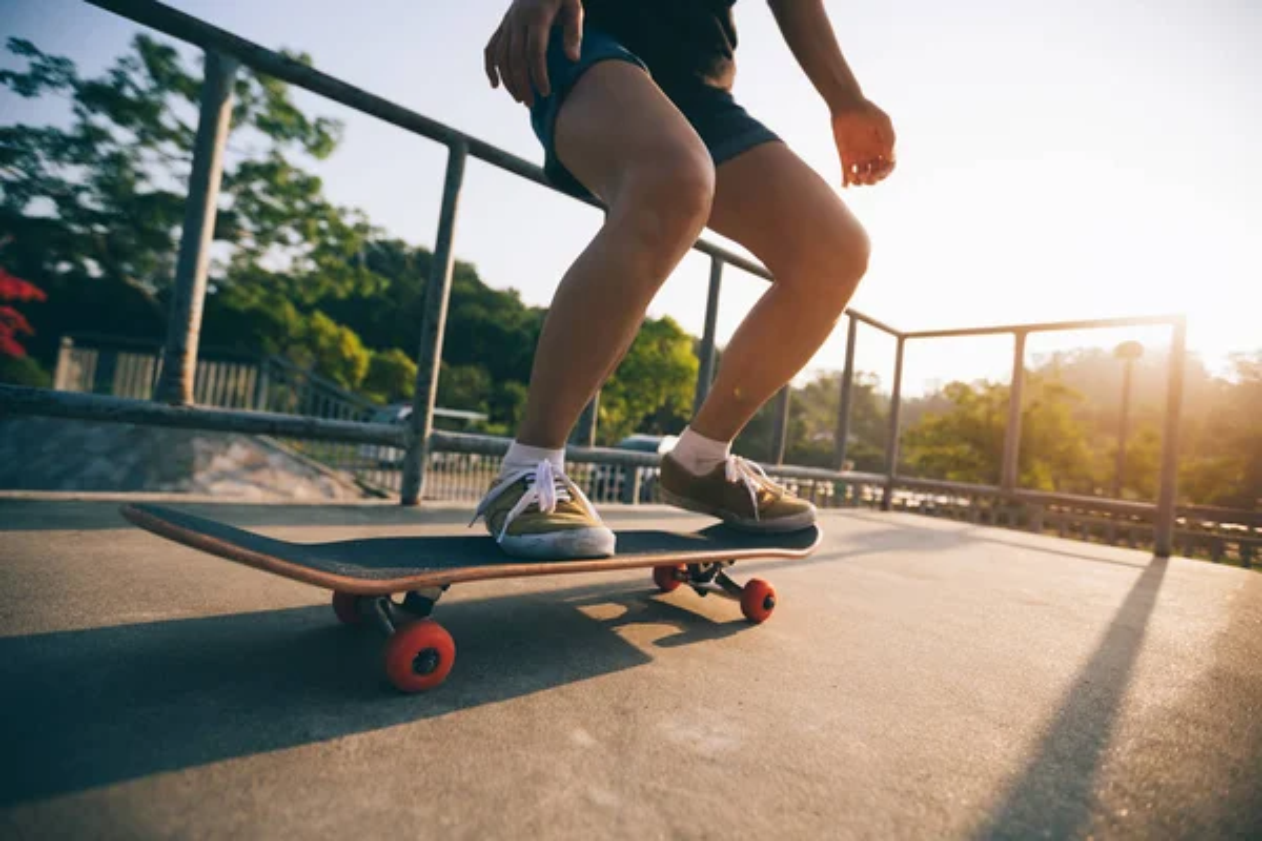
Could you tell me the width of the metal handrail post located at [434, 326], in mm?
48mm.
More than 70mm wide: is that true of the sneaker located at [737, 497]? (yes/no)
Yes.
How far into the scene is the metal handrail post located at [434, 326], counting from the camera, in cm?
172.7cm.
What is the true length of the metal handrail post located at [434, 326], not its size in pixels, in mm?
817mm.
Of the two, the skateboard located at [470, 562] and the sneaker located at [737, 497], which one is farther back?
The sneaker.
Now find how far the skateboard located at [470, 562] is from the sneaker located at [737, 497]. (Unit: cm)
47.5cm.
